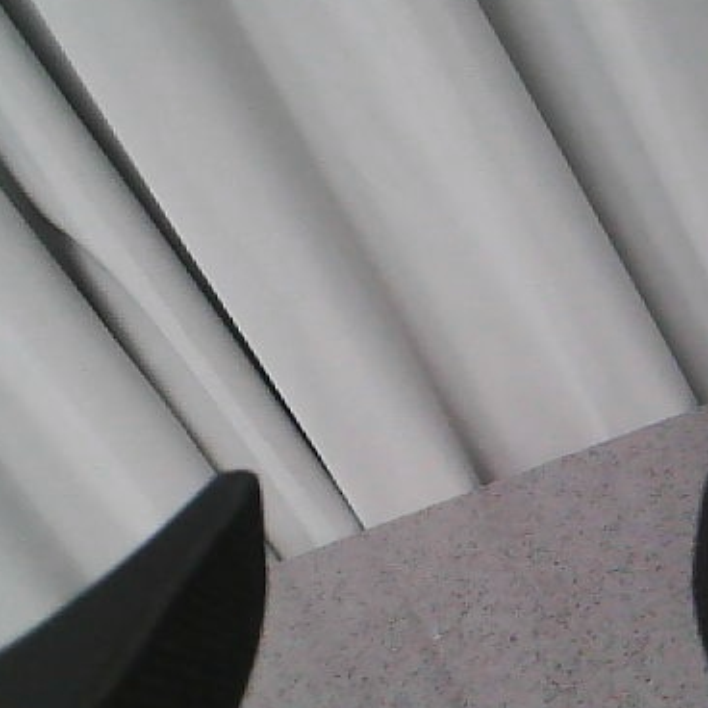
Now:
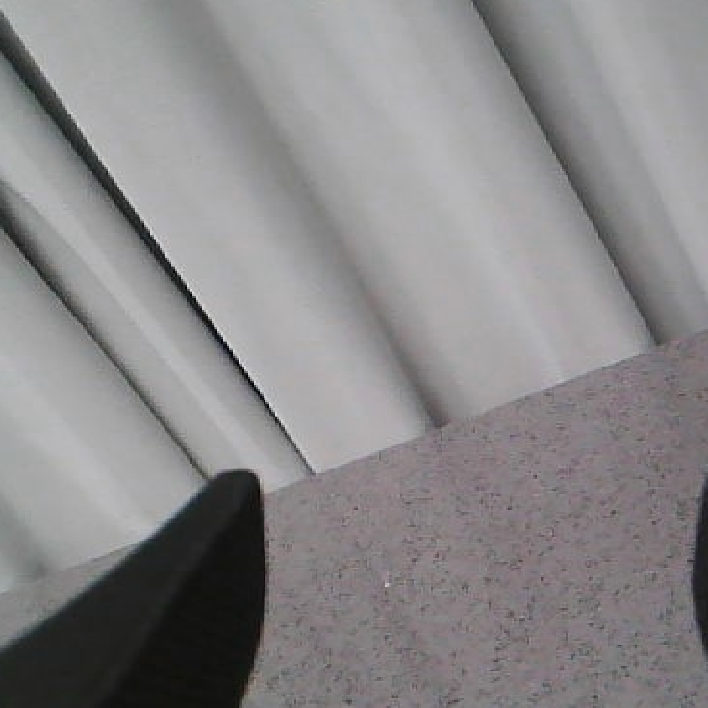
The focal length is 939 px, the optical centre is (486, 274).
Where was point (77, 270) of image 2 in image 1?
[147, 329]
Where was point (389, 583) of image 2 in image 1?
[439, 636]
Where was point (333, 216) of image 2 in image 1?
[387, 279]
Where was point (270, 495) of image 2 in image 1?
[322, 549]
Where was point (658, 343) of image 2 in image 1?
[701, 403]
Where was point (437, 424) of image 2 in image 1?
[484, 481]
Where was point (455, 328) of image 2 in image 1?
[501, 386]
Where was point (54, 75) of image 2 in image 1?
[134, 149]
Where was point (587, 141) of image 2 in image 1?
[629, 207]
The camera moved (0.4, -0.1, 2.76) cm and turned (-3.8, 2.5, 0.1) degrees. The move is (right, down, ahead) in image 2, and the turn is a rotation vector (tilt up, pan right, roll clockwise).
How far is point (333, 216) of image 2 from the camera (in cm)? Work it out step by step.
Same point in image 1: (387, 279)
Lens distortion: small
With the camera's turn undone = (387, 279) rotated by (3.8, -2.5, -0.1) degrees = (345, 217)
Parallax in x = 345 - 333 = 12 px
Pixels from centre = 345 - 486 = -141 px
Depth = (focal length * move right - pixels from centre * move ahead) / parallax = (939 * 0.4 - (-141) * 2.76) / 12 = (375.6 - (-389.16)) / 12 = 764.76 / 12 = 63.7 cm
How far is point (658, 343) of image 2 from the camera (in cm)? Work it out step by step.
Same point in image 1: (701, 403)
Lens distortion: small
With the camera's turn undone = (701, 403) rotated by (3.8, -2.5, -0.1) degrees = (657, 339)
Parallax in y = 339 - 343 = -4 px, too small to triangulate
Estimated depth ~ 65.8 cm
